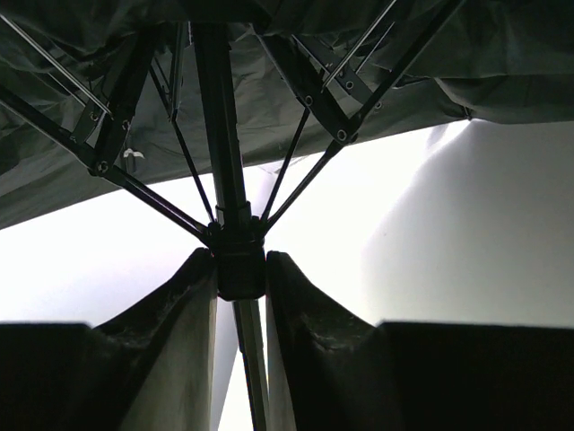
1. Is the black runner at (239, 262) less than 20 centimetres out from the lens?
yes
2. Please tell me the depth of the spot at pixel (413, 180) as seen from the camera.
53.8 centimetres
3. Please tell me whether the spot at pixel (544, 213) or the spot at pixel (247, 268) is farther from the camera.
the spot at pixel (544, 213)
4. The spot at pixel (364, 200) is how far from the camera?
61.1 centimetres
